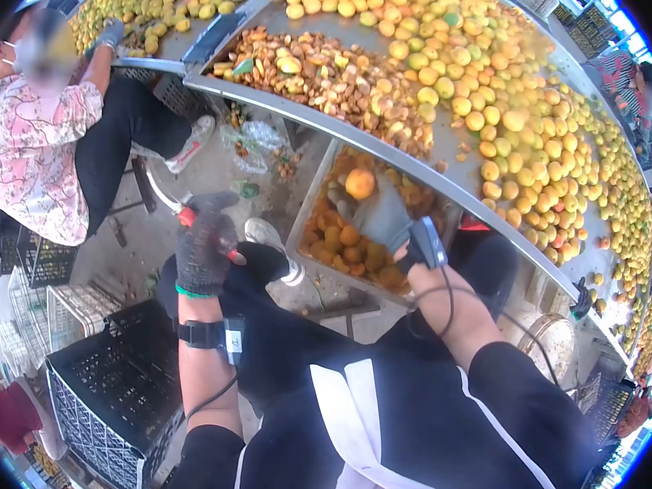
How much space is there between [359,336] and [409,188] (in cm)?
51.3

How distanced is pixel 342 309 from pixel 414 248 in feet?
1.759

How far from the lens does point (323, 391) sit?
22.1 cm

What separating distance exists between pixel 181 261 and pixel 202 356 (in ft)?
0.431

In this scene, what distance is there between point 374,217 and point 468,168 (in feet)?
0.797

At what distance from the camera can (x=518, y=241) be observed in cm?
38.4

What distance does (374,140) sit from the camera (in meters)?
0.372

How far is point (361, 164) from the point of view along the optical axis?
24.46 inches

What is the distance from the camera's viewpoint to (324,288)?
84.0 cm

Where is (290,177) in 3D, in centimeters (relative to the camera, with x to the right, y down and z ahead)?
(-12.1, -22.9, 83.6)

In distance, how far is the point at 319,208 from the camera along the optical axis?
0.606m

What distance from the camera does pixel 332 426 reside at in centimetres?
16.9

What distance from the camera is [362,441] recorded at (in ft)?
0.493

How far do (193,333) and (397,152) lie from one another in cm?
40.2

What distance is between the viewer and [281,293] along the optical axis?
0.829 m

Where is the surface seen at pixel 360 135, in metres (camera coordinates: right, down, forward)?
(0.057, -0.174, 0.371)

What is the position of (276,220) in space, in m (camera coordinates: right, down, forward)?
(-0.167, -0.081, 0.840)
